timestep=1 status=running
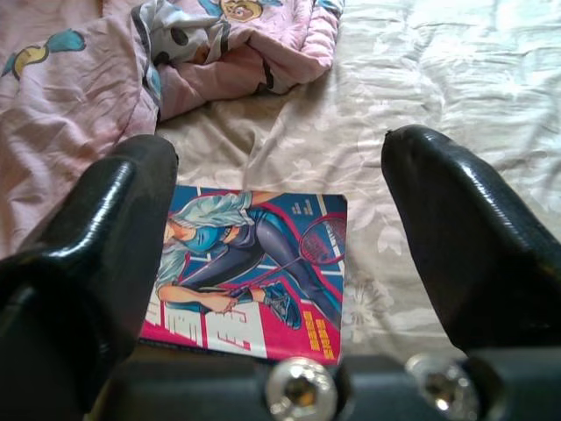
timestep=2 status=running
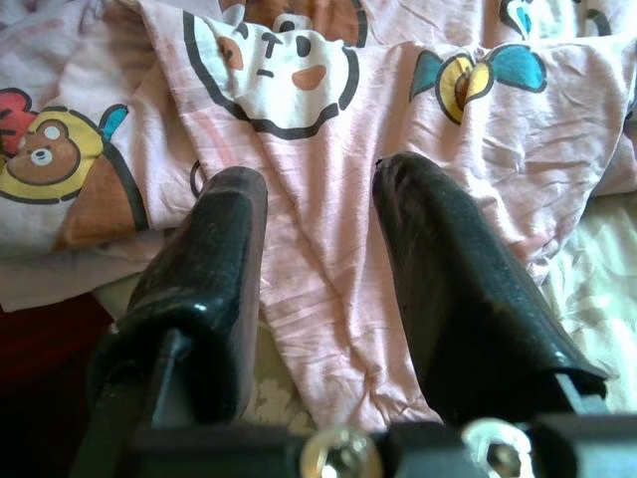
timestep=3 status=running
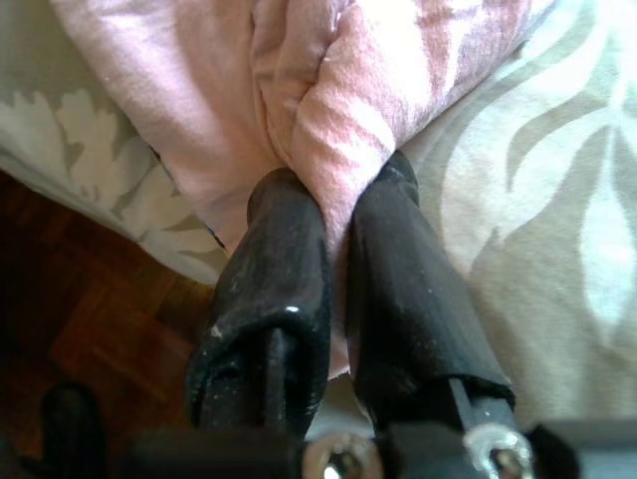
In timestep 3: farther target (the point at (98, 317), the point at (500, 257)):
the point at (98, 317)
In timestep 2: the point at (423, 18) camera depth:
42 cm
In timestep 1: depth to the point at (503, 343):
6 cm
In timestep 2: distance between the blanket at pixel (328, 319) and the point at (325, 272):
3 cm
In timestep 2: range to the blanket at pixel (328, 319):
29 cm
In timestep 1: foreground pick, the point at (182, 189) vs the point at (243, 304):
the point at (243, 304)
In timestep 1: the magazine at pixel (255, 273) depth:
28 cm
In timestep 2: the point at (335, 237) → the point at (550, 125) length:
18 cm
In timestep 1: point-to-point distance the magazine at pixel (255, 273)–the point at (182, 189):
12 cm
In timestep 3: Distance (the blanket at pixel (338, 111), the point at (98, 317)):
60 cm
